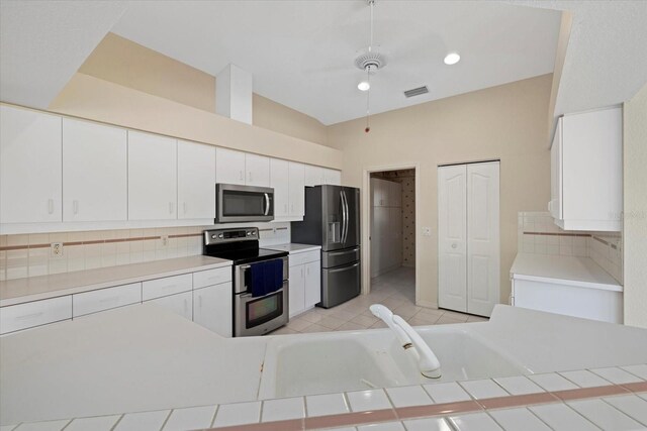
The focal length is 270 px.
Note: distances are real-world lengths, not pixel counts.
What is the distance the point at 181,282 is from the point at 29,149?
1.40 metres

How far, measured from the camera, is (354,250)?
4281mm

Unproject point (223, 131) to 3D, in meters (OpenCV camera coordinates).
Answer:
(-1.11, -0.93, 2.96)

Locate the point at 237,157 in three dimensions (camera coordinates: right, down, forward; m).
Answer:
(-1.02, -0.68, 3.15)

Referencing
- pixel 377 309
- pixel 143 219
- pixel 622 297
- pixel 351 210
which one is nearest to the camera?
pixel 377 309

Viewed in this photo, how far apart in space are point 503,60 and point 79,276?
14.6 feet

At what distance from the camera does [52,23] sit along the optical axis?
932 millimetres

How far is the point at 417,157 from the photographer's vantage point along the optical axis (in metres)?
3.93

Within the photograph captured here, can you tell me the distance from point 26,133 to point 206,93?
1780mm

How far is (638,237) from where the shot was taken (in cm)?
169

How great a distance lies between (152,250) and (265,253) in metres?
1.15

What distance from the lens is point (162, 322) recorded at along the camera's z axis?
1.10m

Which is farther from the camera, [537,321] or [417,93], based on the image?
[417,93]

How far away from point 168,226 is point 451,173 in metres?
3.52

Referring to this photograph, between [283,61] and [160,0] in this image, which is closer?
[160,0]

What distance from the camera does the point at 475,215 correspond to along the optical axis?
11.5ft

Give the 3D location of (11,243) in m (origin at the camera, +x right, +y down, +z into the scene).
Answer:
(-2.35, 0.21, 2.00)

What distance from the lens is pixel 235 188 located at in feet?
10.1

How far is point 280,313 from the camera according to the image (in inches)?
126

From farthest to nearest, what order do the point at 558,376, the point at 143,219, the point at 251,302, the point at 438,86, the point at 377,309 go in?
the point at 438,86 → the point at 251,302 → the point at 143,219 → the point at 377,309 → the point at 558,376

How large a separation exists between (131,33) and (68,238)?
1937mm

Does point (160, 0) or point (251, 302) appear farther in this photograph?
point (251, 302)

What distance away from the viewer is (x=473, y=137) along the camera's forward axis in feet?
11.5
